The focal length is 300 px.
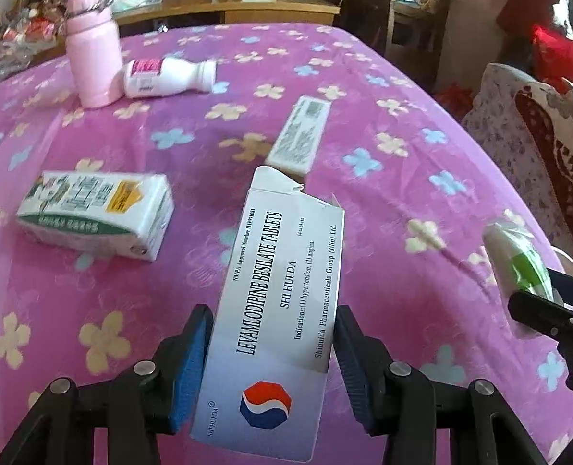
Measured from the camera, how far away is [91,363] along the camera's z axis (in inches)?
5.31

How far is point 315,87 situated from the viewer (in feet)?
1.179

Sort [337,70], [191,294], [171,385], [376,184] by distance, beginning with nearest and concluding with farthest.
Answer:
1. [171,385]
2. [191,294]
3. [376,184]
4. [337,70]

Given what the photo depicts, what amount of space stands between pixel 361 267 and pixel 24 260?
0.855 ft

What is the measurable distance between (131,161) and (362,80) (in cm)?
34.6

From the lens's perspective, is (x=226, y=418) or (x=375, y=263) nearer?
(x=226, y=418)

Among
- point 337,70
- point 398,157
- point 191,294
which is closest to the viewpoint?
point 191,294

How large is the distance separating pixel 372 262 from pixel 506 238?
0.314 ft

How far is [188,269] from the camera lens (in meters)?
0.182

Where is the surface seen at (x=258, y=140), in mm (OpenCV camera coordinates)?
(-26, -87, 271)

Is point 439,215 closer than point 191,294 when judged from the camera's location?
No

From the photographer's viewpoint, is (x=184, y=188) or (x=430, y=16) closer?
(x=184, y=188)

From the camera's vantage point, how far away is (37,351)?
129 millimetres

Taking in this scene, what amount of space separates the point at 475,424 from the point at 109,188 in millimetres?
215

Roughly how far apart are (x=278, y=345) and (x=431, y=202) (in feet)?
0.692

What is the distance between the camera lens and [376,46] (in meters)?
1.171

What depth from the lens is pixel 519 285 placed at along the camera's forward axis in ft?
0.437

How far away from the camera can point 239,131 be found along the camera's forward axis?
278mm

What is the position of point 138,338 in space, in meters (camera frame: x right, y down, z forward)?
(-0.086, 0.062, 0.150)

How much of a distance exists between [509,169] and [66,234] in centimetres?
104.1

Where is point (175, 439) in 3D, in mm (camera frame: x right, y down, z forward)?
(-57, 109, 119)

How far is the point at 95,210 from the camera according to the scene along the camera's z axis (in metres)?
0.156

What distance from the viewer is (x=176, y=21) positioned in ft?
3.480
